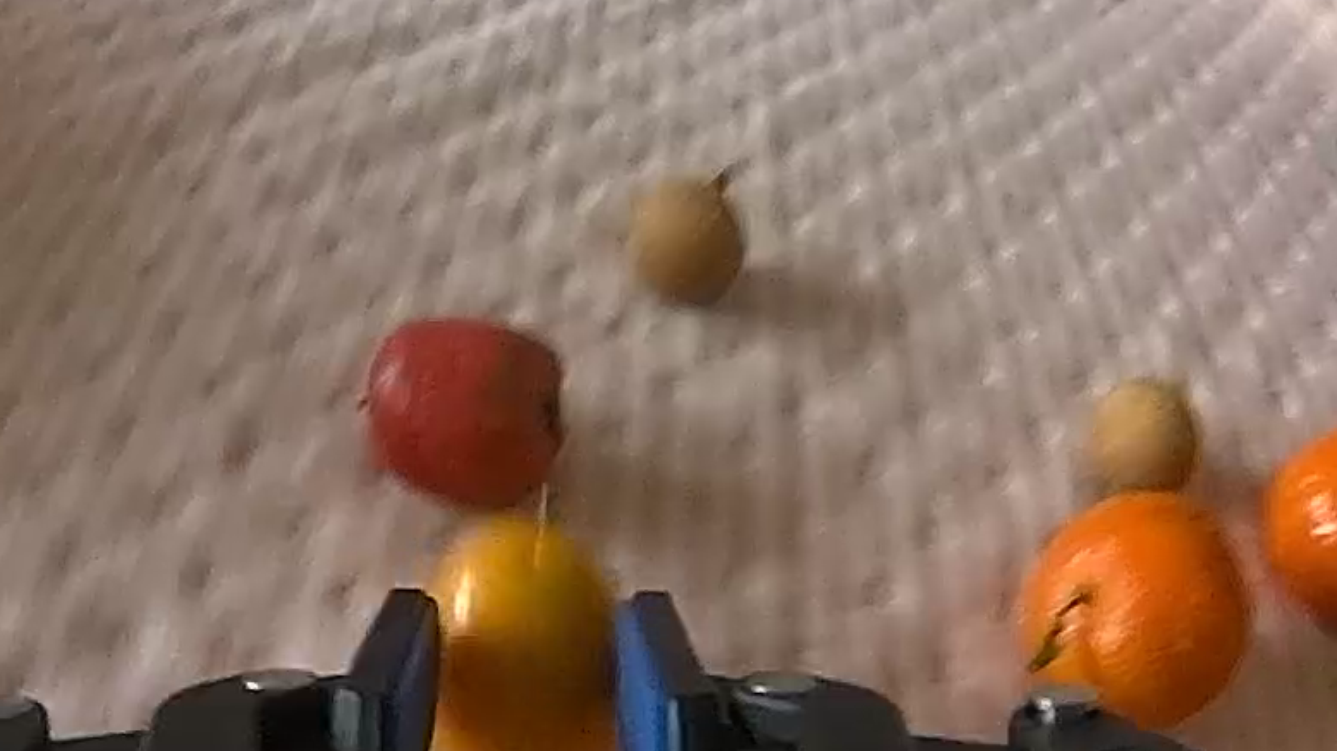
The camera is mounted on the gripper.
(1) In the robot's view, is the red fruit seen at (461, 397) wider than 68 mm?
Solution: No
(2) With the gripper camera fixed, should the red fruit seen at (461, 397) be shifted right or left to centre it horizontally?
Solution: Right
